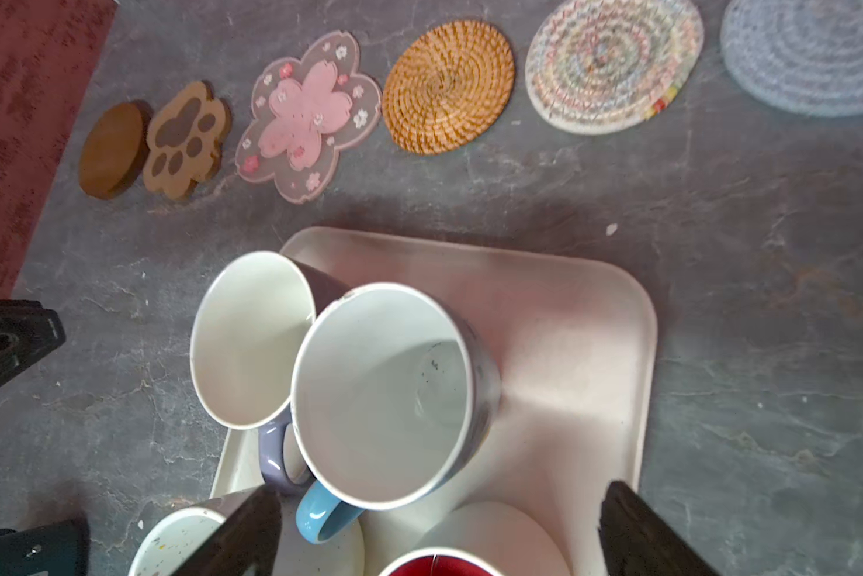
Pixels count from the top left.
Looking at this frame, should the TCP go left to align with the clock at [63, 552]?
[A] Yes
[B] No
[A]

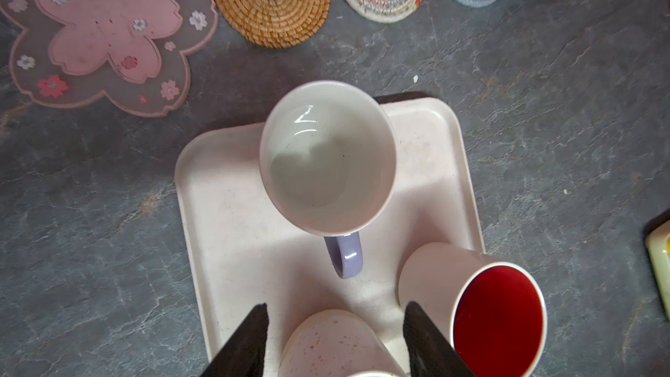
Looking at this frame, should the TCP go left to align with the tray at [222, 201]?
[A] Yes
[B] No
[A]

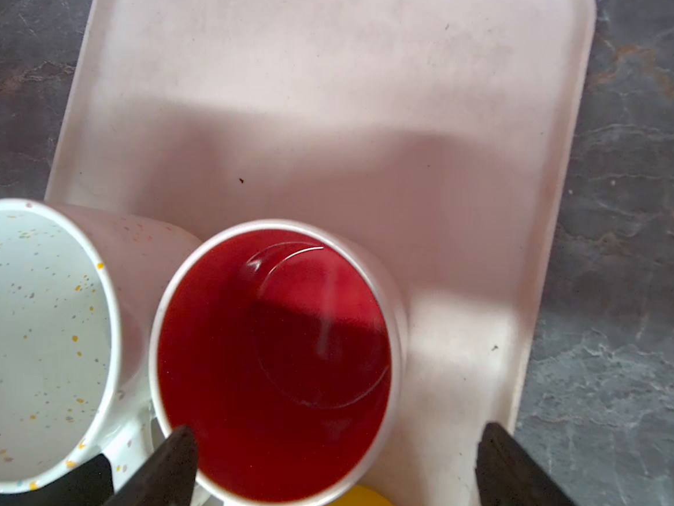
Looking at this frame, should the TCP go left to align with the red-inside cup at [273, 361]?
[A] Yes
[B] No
[A]

